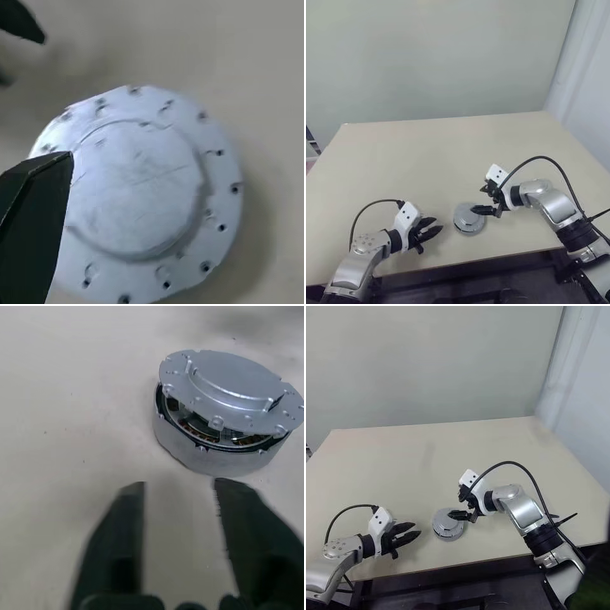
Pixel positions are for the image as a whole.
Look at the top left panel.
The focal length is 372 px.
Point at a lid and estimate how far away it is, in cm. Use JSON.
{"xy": [137, 196], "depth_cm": 15.0}
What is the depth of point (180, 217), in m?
0.147
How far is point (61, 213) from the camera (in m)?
0.092
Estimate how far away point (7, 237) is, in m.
0.062
